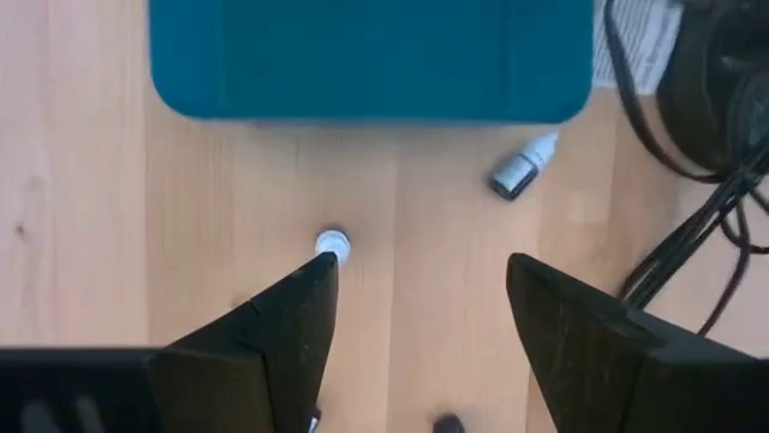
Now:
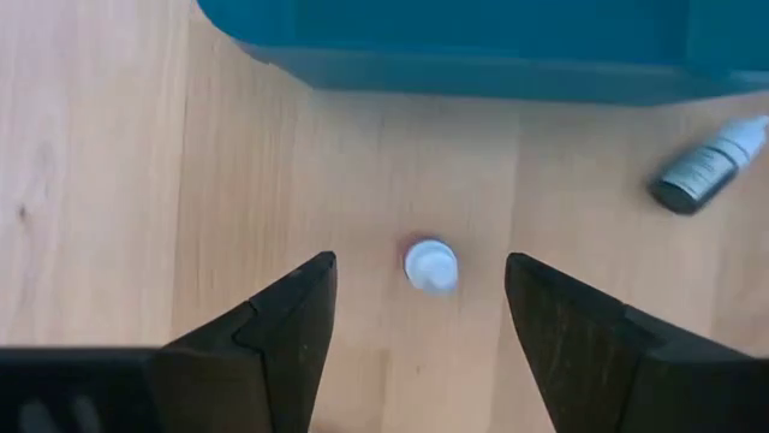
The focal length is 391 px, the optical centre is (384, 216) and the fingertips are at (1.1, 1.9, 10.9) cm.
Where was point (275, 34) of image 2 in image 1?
[217, 110]
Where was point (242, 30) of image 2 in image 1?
[190, 110]
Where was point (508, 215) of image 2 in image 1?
[391, 208]
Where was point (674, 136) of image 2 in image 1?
[502, 145]
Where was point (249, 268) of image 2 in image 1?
[205, 263]
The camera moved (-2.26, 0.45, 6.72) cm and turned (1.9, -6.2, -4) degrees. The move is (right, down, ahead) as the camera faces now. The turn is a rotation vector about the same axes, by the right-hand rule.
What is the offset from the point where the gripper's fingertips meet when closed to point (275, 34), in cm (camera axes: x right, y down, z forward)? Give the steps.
In image 1: (217, 110)
Lens distortion: small
With the camera's turn undone = (217, 110) rotated by (-1.9, 6.2, 4) degrees = (273, 118)
Disparity in y = 118 - 34 = 84 px
Pixels from centre = 118 - 216 = -98 px
Depth = (focal length * move down - pixels from centre * move ahead) / disparity = (391 * 0.45 - (-98) * 6.72) / 84 = (175.95 - (-658.56)) / 84 = 834.51 / 84 = 9.9 cm
Right of the camera = (x - centre x) * depth / focal length = (275 - 384) * 9.9 / 391 = -2.8 cm
Down from the camera = (y - centre y) * depth / focal length = (34 - 216) * 9.9 / 391 = -4.6 cm
Offset = (right, down, depth) - fingertips = (-2.8, -4.6, 9.9) - (1.1, 1.9, 10.9) = (-3.9, -6.5, -1.0) cm
Between the fingers? no
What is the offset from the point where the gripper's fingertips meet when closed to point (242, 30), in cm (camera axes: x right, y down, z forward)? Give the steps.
In image 1: (190, 110)
Lens distortion: small
With the camera's turn undone = (190, 110) rotated by (-1.9, 6.2, 4) degrees = (248, 117)
Disparity in y = 117 - 30 = 87 px
Pixels from centre = 117 - 216 = -99 px
Depth = (focal length * move down - pixels from centre * move ahead) / disparity = (391 * 0.45 - (-99) * 6.72) / 87 = (175.95 - (-665.28)) / 87 = 841.23 / 87 = 9.7 cm
Right of the camera = (x - centre x) * depth / focal length = (242 - 384) * 9.7 / 391 = -3.5 cm
Down from the camera = (y - centre y) * depth / focal length = (30 - 216) * 9.7 / 391 = -4.6 cm
Offset = (right, down, depth) - fingertips = (-3.5, -4.6, 9.7) - (1.1, 1.9, 10.9) = (-4.6, -6.5, -1.2) cm
Between the fingers? no
